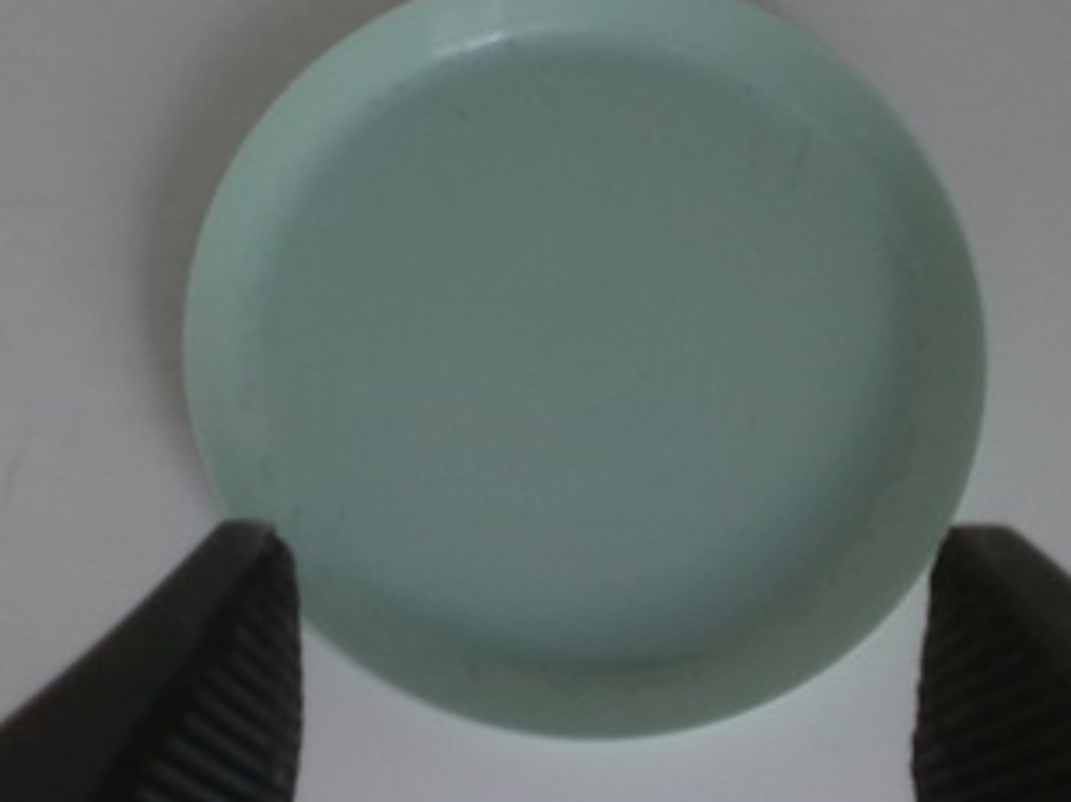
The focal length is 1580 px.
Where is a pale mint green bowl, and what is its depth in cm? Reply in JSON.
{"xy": [586, 351], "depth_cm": 37.5}
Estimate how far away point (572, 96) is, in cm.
39.6
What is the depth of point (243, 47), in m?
0.400
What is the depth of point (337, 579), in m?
0.350
